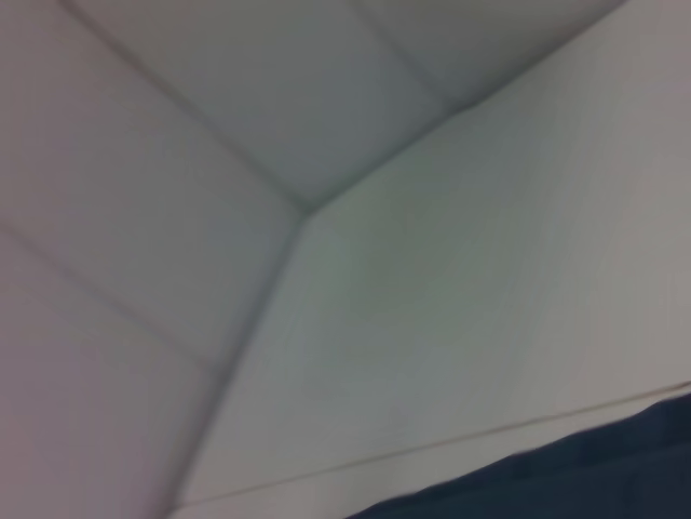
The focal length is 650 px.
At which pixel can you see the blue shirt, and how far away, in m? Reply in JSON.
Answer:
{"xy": [583, 476], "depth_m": 0.406}

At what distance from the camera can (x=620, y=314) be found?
0.47 meters

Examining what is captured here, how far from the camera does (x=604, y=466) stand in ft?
1.31

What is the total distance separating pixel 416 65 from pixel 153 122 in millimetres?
461

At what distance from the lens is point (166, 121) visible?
1145 millimetres

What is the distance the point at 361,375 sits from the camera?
0.71 m

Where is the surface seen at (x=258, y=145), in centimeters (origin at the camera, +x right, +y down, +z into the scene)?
(-17.1, -21.6, 120.4)

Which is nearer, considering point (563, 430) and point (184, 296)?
point (563, 430)

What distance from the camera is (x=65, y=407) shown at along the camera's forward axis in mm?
892

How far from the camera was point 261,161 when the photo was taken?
1234 mm

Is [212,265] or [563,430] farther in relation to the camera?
[212,265]

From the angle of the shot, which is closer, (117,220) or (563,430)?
(563,430)

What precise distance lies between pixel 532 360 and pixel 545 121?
1.193ft

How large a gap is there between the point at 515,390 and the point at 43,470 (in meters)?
0.65

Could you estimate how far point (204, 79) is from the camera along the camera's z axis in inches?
44.02

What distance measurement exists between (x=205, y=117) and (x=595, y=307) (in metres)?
0.87

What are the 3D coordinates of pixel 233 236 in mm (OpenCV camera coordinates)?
(-210, -47, 1162)

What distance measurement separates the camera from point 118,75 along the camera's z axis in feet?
3.64
